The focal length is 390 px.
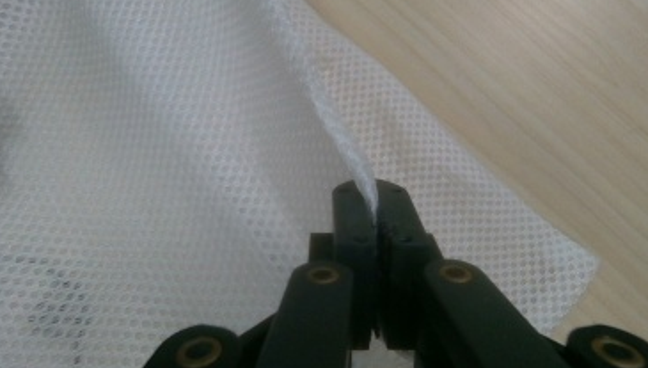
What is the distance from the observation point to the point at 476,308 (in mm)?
60

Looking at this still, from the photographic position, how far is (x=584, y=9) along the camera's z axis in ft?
0.669

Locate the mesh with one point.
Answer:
[134, 150]

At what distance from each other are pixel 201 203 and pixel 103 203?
45mm

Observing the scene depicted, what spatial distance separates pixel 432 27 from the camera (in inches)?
7.64

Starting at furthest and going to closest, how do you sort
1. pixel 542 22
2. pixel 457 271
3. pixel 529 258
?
pixel 542 22
pixel 529 258
pixel 457 271

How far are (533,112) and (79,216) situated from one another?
8.39 inches

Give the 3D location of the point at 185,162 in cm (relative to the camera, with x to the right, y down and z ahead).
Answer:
(-5.6, -0.9, 15.7)

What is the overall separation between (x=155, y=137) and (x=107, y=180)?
0.094 ft

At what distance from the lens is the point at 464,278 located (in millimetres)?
69

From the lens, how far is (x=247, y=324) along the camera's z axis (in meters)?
0.129

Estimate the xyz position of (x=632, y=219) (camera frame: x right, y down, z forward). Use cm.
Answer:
(14.7, 1.7, 18.0)

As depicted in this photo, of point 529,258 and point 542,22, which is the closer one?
point 529,258

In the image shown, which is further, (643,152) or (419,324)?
(643,152)

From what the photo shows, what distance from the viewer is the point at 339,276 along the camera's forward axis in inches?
2.81

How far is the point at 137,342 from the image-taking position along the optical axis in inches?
5.32

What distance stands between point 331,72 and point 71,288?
14.1 cm

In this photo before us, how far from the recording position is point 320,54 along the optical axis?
0.183 meters
